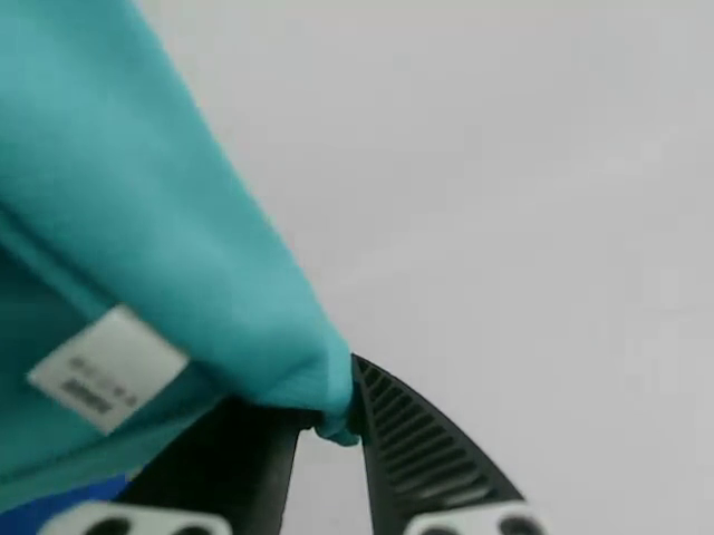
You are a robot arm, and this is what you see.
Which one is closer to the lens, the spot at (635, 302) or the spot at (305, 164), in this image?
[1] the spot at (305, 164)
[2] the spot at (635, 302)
[2] the spot at (635, 302)
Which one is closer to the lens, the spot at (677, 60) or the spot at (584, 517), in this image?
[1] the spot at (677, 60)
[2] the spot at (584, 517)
[2] the spot at (584, 517)
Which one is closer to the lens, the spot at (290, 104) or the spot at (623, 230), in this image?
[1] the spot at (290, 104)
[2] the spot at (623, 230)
[2] the spot at (623, 230)
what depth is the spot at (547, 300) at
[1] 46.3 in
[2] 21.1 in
[2] 21.1 in
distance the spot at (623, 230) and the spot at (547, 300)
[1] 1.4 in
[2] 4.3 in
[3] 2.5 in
[2] 4.3 in
